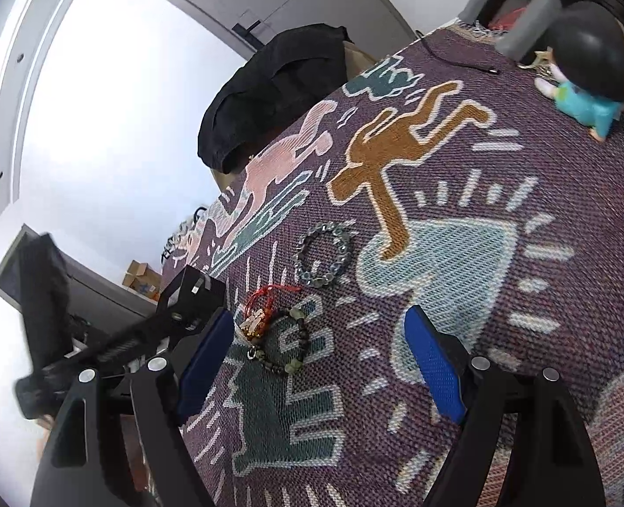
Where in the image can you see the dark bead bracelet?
(291, 340)

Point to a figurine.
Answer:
(589, 72)

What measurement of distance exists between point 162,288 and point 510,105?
71.3 centimetres

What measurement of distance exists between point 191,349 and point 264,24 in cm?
167.4

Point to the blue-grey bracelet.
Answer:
(324,254)

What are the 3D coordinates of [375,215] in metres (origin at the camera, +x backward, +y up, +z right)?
(-0.213, 0.031, 0.051)

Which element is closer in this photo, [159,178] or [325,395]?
[325,395]

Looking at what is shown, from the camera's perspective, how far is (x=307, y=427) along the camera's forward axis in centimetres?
15.9

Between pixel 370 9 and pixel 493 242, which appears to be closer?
pixel 493 242

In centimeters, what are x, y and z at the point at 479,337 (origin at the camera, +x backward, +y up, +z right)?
(-11.5, -4.4, 8.5)

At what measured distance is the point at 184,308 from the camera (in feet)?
0.589

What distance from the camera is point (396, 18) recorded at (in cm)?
109.3

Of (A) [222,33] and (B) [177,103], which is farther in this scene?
(B) [177,103]

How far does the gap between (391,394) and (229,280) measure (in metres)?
0.268

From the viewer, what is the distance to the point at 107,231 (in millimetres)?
1980

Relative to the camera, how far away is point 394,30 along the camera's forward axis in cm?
116.0

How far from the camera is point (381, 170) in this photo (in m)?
0.232

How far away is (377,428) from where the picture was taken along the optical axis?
0.128m

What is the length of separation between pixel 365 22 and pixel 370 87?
1386mm

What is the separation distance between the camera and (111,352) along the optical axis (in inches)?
4.19

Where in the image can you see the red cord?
[265,298]
